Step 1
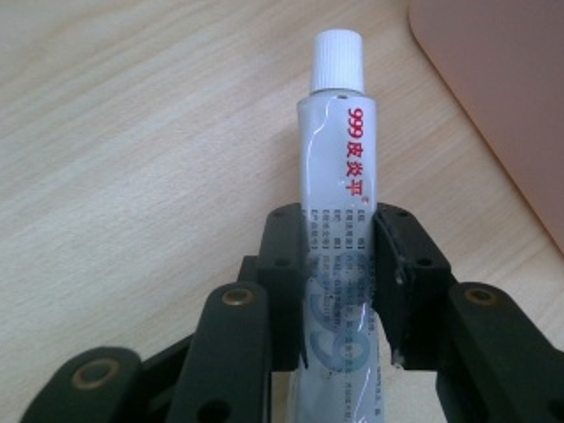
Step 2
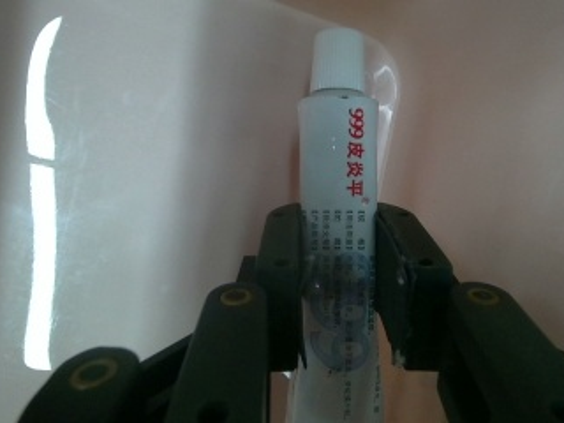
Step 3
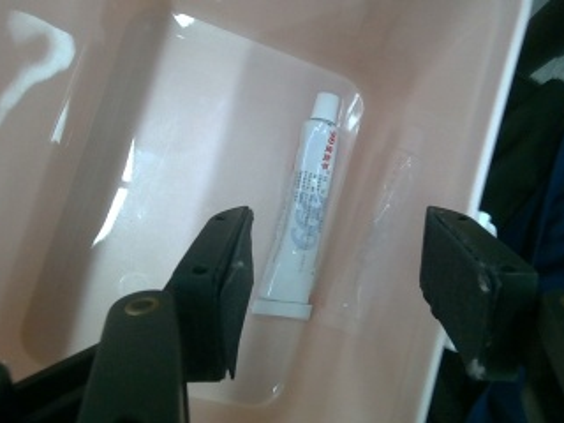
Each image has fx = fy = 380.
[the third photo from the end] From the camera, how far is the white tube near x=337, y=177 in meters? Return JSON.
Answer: {"estimate_m": 0.096}
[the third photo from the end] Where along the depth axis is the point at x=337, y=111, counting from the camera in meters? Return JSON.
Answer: {"estimate_m": 0.095}
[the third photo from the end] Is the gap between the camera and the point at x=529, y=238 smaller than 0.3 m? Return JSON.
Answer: {"estimate": true}
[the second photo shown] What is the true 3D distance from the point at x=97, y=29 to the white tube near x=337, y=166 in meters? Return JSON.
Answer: {"estimate_m": 0.083}
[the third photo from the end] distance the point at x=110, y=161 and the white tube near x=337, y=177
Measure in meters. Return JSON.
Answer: {"estimate_m": 0.077}
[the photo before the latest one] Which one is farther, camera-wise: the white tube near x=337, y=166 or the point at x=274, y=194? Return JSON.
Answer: {"estimate": "point at x=274, y=194"}
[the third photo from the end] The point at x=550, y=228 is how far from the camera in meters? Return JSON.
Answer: {"estimate_m": 0.147}
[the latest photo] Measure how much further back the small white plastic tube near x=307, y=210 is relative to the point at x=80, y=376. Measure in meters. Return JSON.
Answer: {"estimate_m": 0.151}
